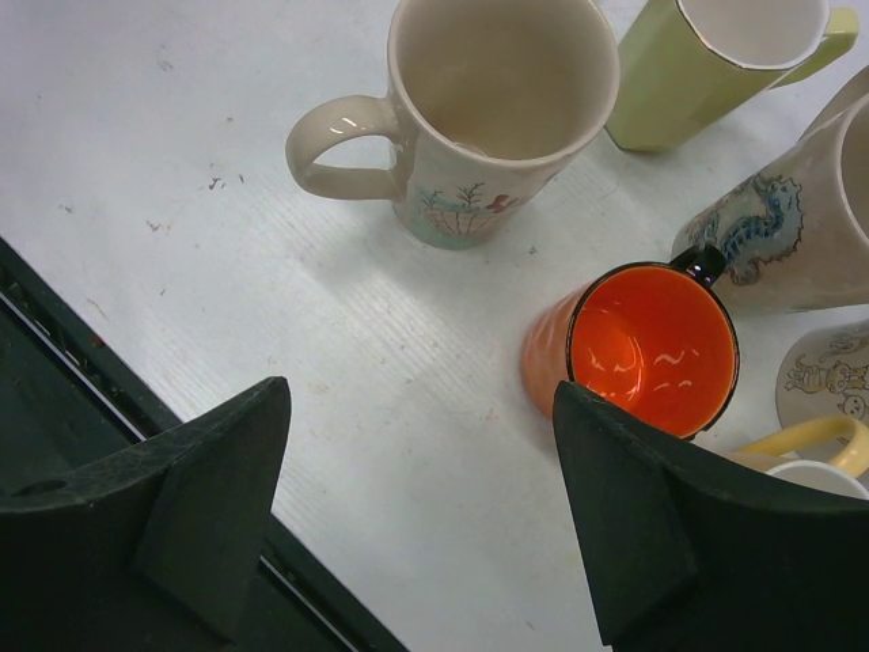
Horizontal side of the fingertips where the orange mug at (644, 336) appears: right
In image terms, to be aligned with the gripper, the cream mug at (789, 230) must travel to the left.
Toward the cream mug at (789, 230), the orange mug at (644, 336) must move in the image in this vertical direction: up.
